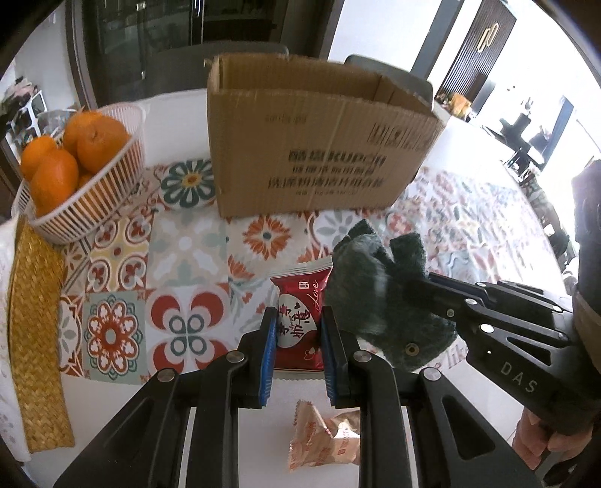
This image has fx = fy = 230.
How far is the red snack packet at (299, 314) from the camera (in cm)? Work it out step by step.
Actual span ~ 5.6 cm
Edge pixels: (297, 369), (301, 264)
Span in the image = sqrt((301 - 297)**2 + (369 - 264)**2) = 105 px
Depth = focal length * actual span / span in the image = 230 * 5.6 / 105 = 12.3 cm
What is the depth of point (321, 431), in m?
0.145
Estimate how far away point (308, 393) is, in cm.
18.8
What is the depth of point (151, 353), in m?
0.176
